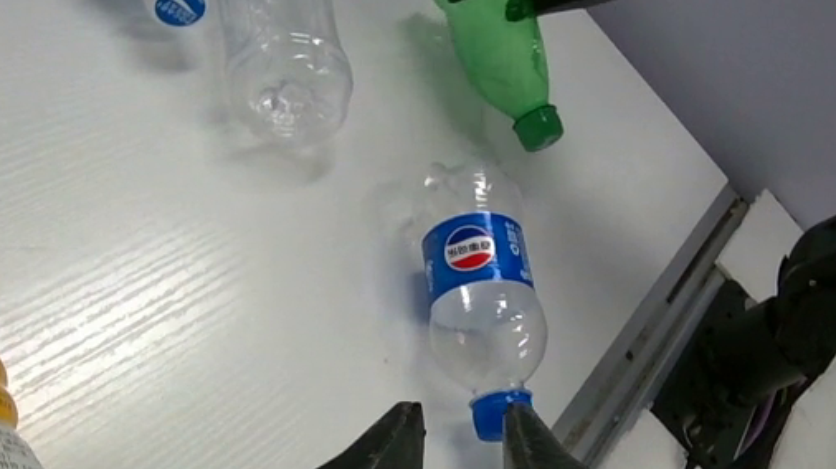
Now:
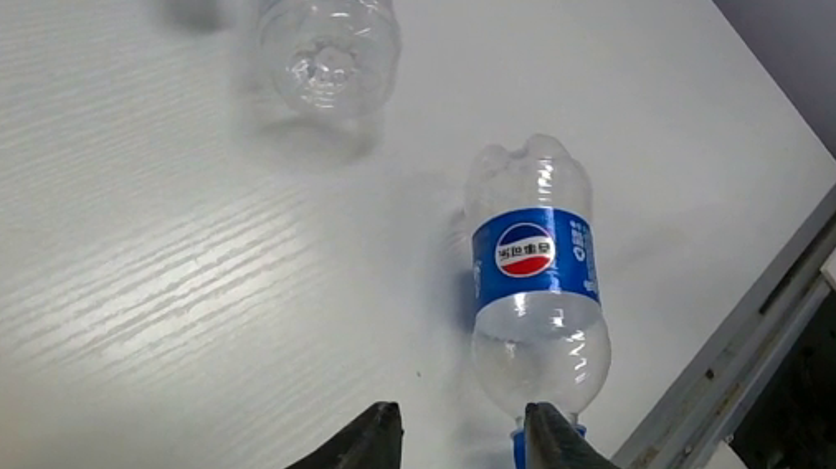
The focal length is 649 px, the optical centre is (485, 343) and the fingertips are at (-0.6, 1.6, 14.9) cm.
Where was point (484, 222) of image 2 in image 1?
[432, 227]
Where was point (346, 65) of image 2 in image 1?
[305, 98]
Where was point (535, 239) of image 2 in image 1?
[477, 239]
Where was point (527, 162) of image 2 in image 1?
[465, 176]
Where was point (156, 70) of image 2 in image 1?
[134, 106]
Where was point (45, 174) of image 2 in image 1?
[48, 198]
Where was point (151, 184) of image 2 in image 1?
[141, 205]
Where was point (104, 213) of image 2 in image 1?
[104, 231]
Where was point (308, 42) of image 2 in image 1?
[272, 80]
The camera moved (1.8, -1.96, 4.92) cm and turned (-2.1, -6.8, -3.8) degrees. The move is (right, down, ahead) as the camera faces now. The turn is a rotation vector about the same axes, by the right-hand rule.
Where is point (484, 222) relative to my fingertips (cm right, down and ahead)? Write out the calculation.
Match in image 1: (432, 227)
Lens distortion: small
Without the rotation = (432, 227) rotated by (2.1, 6.8, 3.8) degrees = (518, 202)
Disparity in x = 518 - 484 = 34 px
Pixels from centre = 518 - 485 = 33 px
Depth = (focal length * move right - pixels from centre * move ahead) / disparity = (649 * 1.8 - 33 * 4.92) / 34 = (1168.2 - 162.36) / 34 = 1005.84 / 34 = 29.6 cm
Right of the camera = (x - centre x) * depth / focal length = (484 - 485) * 29.6 / 649 = 0.0 cm
Down from the camera = (y - centre y) * depth / focal length = (222 - 343) * 29.6 / 649 = -5.5 cm
Offset = (right, down, depth) - fingertips = (0.0, -5.5, 29.6) - (-0.6, 1.6, 14.9) = (0.6, -7.1, 14.7) cm
Would closing now pinch that exact spot? no
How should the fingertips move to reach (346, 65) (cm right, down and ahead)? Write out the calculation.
Match in image 1: (305, 98)
Lens distortion: small
Without the rotation = (305, 98) rotated by (2.1, 6.8, 3.8) degrees = (401, 68)
Disparity in x = 401 - 346 = 55 px
Pixels from centre = 401 - 485 = -84 px
Depth = (focal length * move right - pixels from centre * move ahead) / disparity = (649 * 1.8 - (-84) * 4.92) / 55 = (1168.2 - (-413.28)) / 55 = 1581.48 / 55 = 28.8 cm
Right of the camera = (x - centre x) * depth / focal length = (346 - 485) * 28.8 / 649 = -6.2 cm
Down from the camera = (y - centre y) * depth / focal length = (65 - 343) * 28.8 / 649 = -12.3 cm
Offset = (right, down, depth) - fingertips = (-6.2, -12.3, 28.8) - (-0.6, 1.6, 14.9) = (-5.6, -13.9, 13.9) cm
Would closing now pinch that exact spot? no
